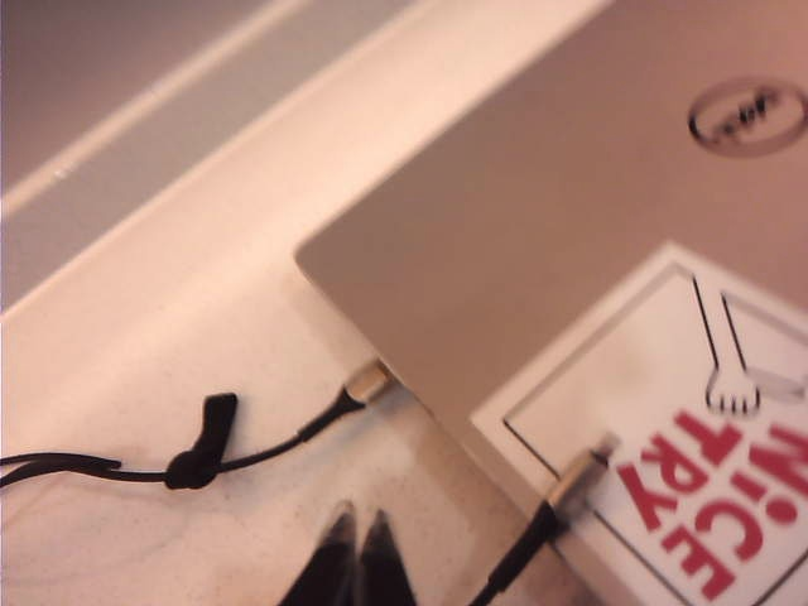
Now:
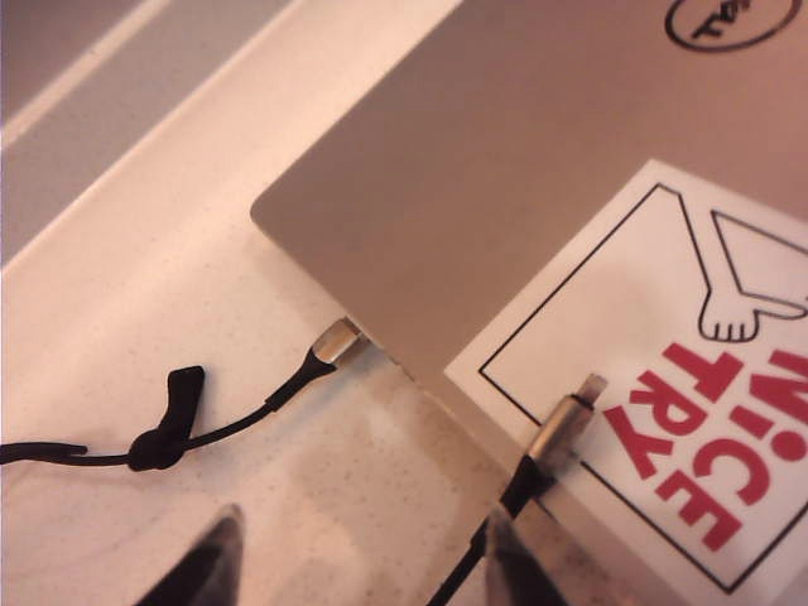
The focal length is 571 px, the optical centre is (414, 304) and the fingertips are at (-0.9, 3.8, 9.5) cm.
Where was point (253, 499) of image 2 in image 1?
[278, 523]
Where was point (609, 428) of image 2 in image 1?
[620, 483]
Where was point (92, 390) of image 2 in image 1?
[126, 409]
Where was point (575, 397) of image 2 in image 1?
[593, 453]
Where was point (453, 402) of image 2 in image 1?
[478, 448]
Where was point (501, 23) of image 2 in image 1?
[539, 106]
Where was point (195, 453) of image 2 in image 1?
[225, 476]
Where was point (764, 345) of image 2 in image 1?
[763, 418]
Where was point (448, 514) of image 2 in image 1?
[464, 551]
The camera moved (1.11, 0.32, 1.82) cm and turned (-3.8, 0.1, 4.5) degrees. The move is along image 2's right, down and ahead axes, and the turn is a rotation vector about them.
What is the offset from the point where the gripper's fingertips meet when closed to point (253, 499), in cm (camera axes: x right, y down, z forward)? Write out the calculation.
Same point in image 1: (278, 523)
Lens distortion: small
Without the rotation = (278, 523) rotated by (3.8, -0.1, -4.5) degrees = (296, 490)
Parallax in x = 296 - 253 = 43 px
Pixels from centre = 296 - 414 = -118 px
Depth = (focal length * move right - pixels from centre * move ahead) / parallax = (571 * 1.11 - (-118) * 1.82) / 43 = (633.81 - (-214.76)) / 43 = 848.57 / 43 = 19.7 cm
Right of the camera = (x - centre x) * depth / focal length = (253 - 414) * 19.7 / 571 = -5.6 cm
Down from the camera = (y - centre y) * depth / focal length = (499 - 304) * 19.7 / 571 = 6.7 cm
Offset = (right, down, depth) - fingertips = (-5.6, 6.7, 19.7) - (-0.9, 3.8, 9.5) = (-4.7, 2.9, 10.2) cm
Would closing now pinch that exact spot? no
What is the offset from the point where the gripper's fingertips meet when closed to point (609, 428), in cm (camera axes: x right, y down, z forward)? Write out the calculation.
Same point in image 1: (620, 483)
Lens distortion: small
Without the rotation = (620, 483) rotated by (3.8, -0.1, -4.5) degrees = (627, 426)
Parallax in x = 627 - 609 = 18 px
Pixels from centre = 627 - 414 = 213 px
Depth = (focal length * move right - pixels from centre * move ahead) / parallax = (571 * 1.11 - 213 * 1.82) / 18 = (633.81 - 387.66) / 18 = 246.15 / 18 = 13.7 cm
Right of the camera = (x - centre x) * depth / focal length = (609 - 414) * 13.7 / 571 = 4.7 cm
Down from the camera = (y - centre y) * depth / focal length = (428 - 304) * 13.7 / 571 = 3.0 cm
Offset = (right, down, depth) - fingertips = (4.7, 3.0, 13.7) - (-0.9, 3.8, 9.5) = (5.6, -0.8, 4.2) cm
Would closing now pinch that exact spot? no
